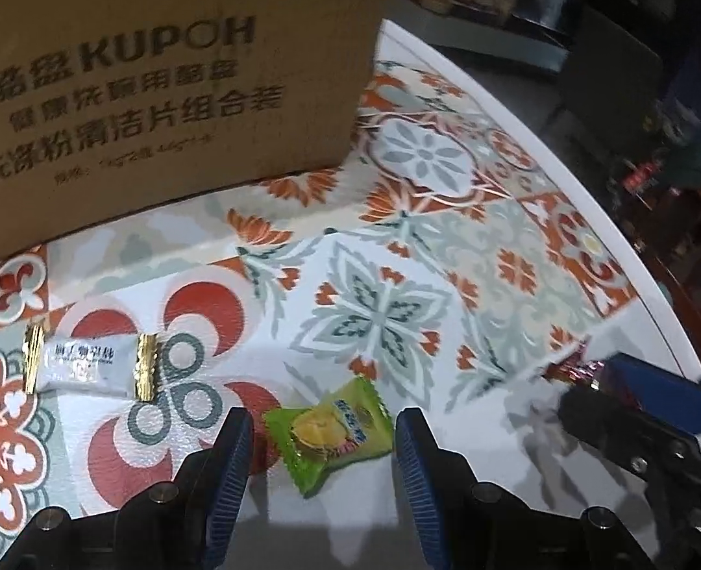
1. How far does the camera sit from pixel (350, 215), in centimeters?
Around 20.4 centimeters.
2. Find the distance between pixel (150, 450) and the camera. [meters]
Roughly 0.119 meters.
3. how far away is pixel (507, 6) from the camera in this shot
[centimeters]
I'd estimate 192.9 centimeters.
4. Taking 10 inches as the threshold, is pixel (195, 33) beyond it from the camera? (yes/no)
no
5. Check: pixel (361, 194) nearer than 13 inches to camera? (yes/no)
yes
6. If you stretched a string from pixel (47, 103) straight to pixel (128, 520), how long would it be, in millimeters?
I'd say 139 millimeters.
